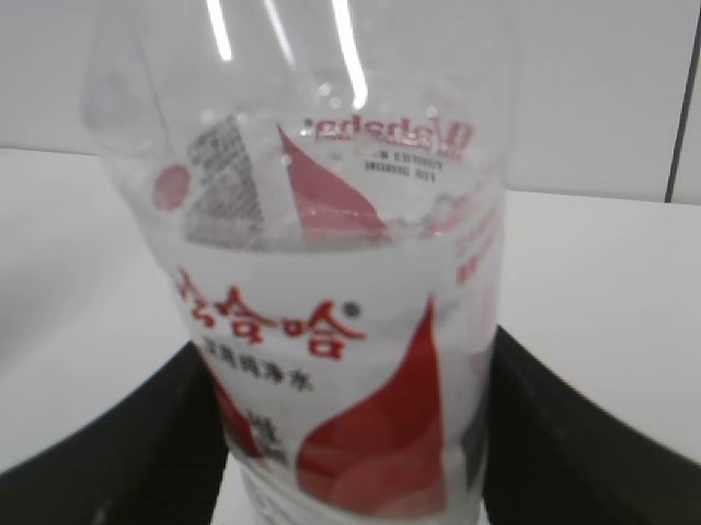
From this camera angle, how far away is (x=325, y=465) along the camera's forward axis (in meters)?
0.082

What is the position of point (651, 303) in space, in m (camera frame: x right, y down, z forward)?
(0.144, 0.029, 0.262)

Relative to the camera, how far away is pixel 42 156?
56.3 centimetres

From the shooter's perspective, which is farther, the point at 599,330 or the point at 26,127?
the point at 26,127

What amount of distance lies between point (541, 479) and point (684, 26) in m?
0.290

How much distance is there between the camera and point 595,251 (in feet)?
0.993

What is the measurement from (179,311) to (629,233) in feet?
0.861

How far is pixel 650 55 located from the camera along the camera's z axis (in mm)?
294

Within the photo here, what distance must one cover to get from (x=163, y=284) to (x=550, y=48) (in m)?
0.271

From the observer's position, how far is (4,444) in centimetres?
24.3

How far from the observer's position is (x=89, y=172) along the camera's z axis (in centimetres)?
50.7

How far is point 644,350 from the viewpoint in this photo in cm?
23.8

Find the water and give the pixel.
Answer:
(351, 284)

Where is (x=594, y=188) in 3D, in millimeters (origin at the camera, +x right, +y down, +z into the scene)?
(157, -35, 353)

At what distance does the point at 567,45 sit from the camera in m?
0.309

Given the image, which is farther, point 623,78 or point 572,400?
point 623,78

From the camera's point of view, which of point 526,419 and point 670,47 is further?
point 670,47

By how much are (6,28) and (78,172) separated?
149 mm
